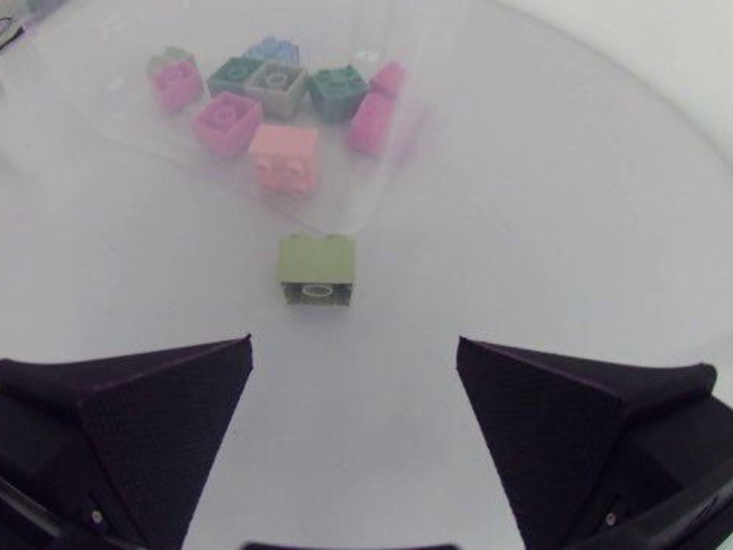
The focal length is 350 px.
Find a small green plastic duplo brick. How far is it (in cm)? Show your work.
Location: (316, 260)
Opposite edges: (278, 268), (355, 271)
Size in pixels = √((355 - 278)² + (271 - 268)²) = 77 px
Actual size ≈ 3.0 cm
Distance from the camera = focal length × actual size / size in pixels = 350 × 3.0 / 77 = 13.6 cm
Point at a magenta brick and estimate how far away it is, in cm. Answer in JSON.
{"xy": [177, 81], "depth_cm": 19.7}
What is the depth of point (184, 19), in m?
0.290
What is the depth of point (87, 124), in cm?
21.0
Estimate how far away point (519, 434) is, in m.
0.065
